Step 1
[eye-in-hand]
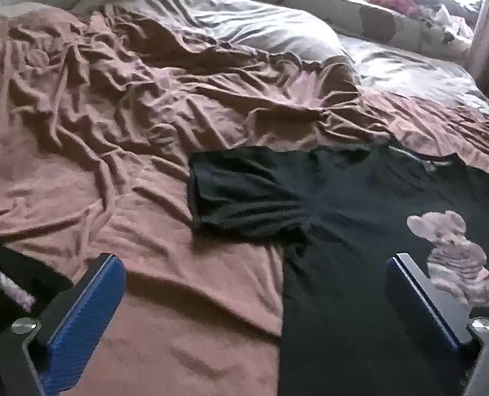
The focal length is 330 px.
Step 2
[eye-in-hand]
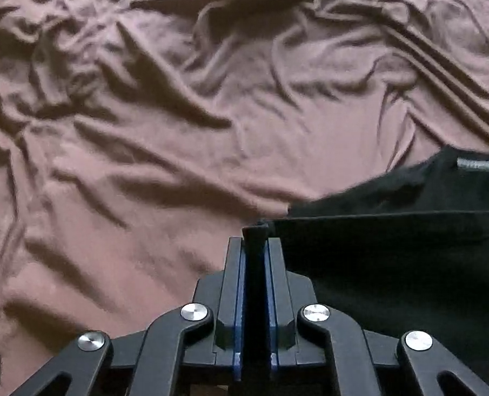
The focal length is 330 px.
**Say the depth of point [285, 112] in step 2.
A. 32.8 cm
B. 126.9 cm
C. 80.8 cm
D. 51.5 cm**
A.

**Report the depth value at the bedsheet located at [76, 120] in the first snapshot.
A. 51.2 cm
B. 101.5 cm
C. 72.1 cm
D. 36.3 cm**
A.

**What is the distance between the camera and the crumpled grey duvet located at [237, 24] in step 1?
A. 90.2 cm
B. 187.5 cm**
A.

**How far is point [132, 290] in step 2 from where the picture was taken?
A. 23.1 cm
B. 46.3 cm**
A.

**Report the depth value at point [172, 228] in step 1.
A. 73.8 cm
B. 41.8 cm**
B.

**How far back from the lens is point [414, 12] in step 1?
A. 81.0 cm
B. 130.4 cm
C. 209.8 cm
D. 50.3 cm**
B.

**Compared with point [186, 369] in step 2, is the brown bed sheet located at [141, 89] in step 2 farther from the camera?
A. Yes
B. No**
A.

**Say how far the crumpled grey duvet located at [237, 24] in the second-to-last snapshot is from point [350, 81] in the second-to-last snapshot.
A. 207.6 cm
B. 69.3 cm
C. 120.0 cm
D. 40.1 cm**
D.

